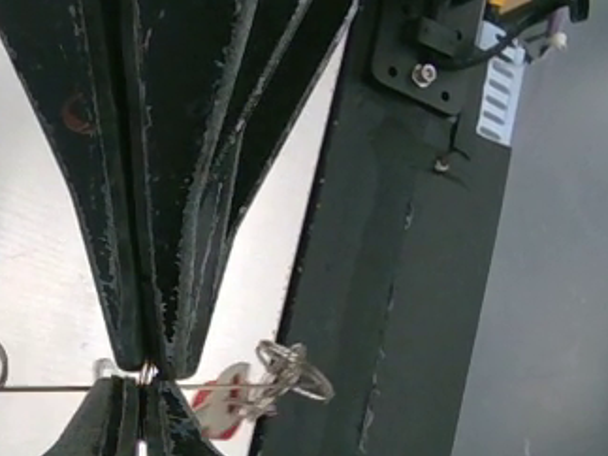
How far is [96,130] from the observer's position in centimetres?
11.6

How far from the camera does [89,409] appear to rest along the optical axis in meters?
0.118

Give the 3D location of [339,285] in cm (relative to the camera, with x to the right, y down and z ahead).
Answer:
(1.8, 3.3, 47.5)

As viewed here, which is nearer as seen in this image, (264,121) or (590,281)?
(264,121)

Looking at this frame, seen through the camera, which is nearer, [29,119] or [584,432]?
[29,119]

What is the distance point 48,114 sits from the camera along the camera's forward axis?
11.5cm

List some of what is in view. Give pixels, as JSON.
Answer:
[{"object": "red-headed key", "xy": [221, 400]}]

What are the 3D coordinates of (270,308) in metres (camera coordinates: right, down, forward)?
(-0.020, 0.044, 0.451)

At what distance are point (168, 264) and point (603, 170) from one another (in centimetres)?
52.1

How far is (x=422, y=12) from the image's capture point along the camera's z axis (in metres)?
0.518

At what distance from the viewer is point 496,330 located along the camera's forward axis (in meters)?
0.535

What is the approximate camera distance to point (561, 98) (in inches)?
23.01

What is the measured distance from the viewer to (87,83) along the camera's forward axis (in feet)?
0.367

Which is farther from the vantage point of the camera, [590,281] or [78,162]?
[590,281]

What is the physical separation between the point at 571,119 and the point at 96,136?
0.515m

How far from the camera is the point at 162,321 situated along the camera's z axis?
13.6 centimetres

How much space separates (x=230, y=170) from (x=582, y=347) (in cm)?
47.8

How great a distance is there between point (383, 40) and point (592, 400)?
0.900 ft
